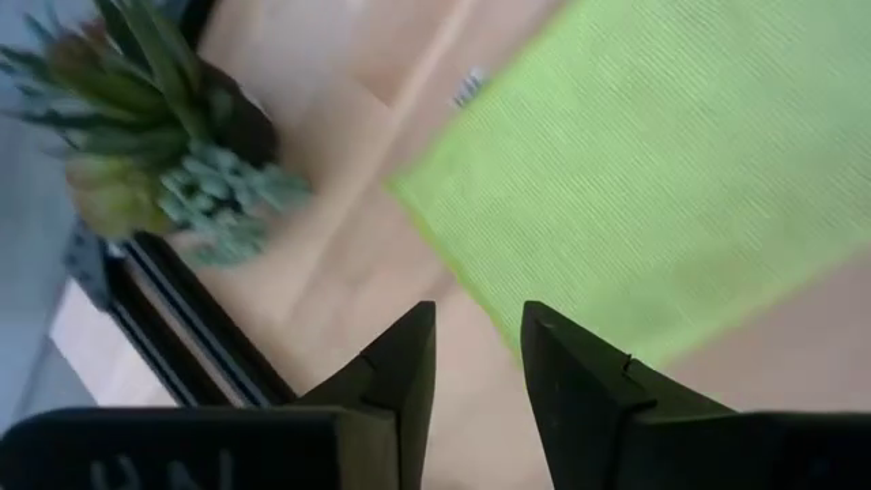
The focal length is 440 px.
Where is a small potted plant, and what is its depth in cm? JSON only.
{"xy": [150, 113], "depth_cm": 19.7}
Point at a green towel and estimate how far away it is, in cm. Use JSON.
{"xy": [640, 191], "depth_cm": 19.5}
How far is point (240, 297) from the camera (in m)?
0.31
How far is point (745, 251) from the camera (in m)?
0.18
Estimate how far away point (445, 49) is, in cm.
22.4
